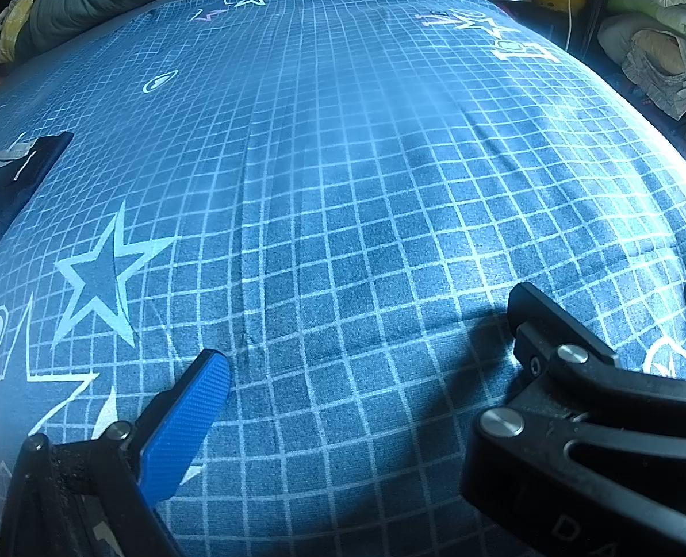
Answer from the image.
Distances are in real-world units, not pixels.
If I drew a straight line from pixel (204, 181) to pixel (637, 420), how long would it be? 0.239 m
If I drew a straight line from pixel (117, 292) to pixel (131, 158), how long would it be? 0.134 m
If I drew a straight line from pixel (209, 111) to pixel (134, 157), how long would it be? 0.076 m
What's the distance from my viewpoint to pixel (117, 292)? Roughly 0.166 m.
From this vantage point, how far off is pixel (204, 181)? Depth: 0.207 m.
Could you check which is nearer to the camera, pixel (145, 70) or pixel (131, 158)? Pixel (131, 158) is the nearer one.
